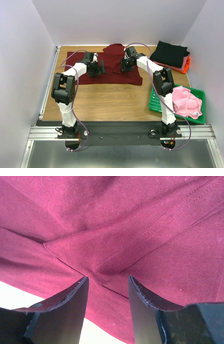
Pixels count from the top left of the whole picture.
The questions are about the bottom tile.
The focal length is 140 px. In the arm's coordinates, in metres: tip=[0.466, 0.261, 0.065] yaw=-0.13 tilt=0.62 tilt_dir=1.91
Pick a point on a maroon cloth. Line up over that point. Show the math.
Maroon cloth: pixel (122, 218)
Spot straight below the gripper: (114, 270)
Gap right in the picture ≈ 0.010 m
Gap up in the picture ≈ 0.061 m
Picture right, in the arm's axes = (cos(yaw), sin(yaw)) = (cos(-0.13), sin(-0.13)) = (0.992, -0.130)
Picture up, in the arm's axes = (-sin(yaw), cos(yaw)) = (0.130, 0.992)
Move = gap right × picture right + gap up × picture up = 0.010 × (0.992, -0.130) + 0.061 × (0.130, 0.992) = (0.018, 0.059) m
New position = tip + move = (0.466, 0.261) + (0.018, 0.059) = (0.484, 0.320) m
Length of the move = √(0.018² + 0.059²) = 0.062 m
Already lined up (within 0.02 m)? 0.062 ≥ 0.02, so no
